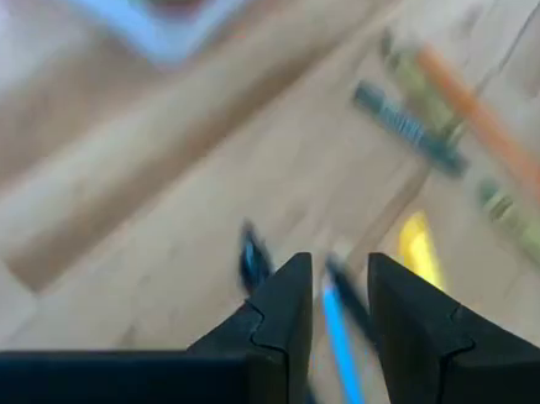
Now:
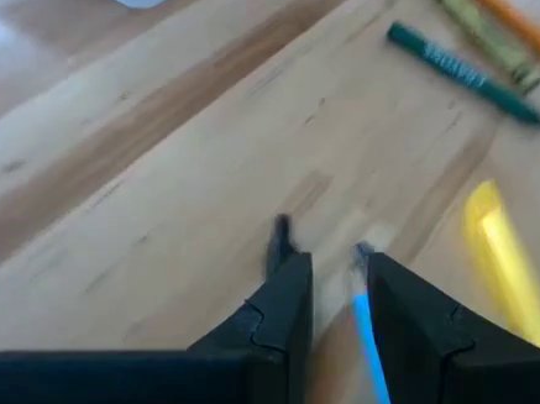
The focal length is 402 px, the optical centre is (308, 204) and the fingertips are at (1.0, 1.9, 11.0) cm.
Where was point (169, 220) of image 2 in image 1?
[193, 234]
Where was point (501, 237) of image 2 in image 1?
[423, 256]
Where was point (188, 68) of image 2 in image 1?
[205, 114]
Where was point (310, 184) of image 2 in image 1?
[293, 212]
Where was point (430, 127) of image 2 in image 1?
[381, 170]
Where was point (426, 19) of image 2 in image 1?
[383, 82]
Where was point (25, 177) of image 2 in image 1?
[86, 197]
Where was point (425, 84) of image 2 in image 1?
[379, 136]
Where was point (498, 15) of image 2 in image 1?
[436, 81]
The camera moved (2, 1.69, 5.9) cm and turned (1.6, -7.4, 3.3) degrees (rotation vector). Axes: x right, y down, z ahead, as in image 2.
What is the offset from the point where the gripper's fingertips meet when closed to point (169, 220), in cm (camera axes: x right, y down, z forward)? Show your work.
Same point in image 1: (193, 234)
Lens distortion: small
Corrected for the turn = (193, 234) rotated by (-1.6, 7.4, -3.3) degrees = (249, 249)
Parallax in x = 249 − 169 = 80 px
Pixels from centre = 249 − 308 = -59 px
Depth = (focal length × move right − pixels from centre × move ahead) / parallax = (402 × 2 − (-59) × 5.9) / 80 = (804 − (-348.1)) / 80 = 1152.1 / 80 = 14.4 cm
Right of the camera = (x − centre x) × depth / focal length = (169 − 308) × 14.4 / 402 = -5.0 cm
Down from the camera = (y − centre y) × depth / focal length = (220 − 204) × 14.4 / 402 = 0.6 cm
Offset = (right, down, depth) − fingertips = (-5.0, 0.6, 14.4) − (1.0, 1.9, 11.0) = (-6.0, -1.3, 3.4) cm
Would closing now pinch that exact spot? no
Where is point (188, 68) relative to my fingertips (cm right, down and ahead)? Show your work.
Same point in image 1: (205, 114)
Lens distortion: small
Corrected for the turn = (205, 114) rotated by (-1.6, 7.4, -3.3) degrees = (255, 132)
Parallax in x = 255 − 188 = 67 px
Pixels from centre = 255 − 308 = -53 px
Depth = (focal length × move right − pixels from centre × move ahead) / parallax = (402 × 2 − (-53) × 5.9) / 67 = (804 − (-312.7)) / 67 = 1116.7 / 67 = 16.7 cm
Right of the camera = (x − centre x) × depth / focal length = (188 − 308) × 16.7 / 402 = -5.0 cm
Down from the camera = (y − centre y) × depth / focal length = (68 − 204) × 16.7 / 402 = -5.6 cm
Offset = (right, down, depth) − fingertips = (-5.0, -5.6, 16.7) − (1.0, 1.9, 11.0) = (-6.0, -7.5, 5.7) cm
Would closing now pinch that exact spot? no
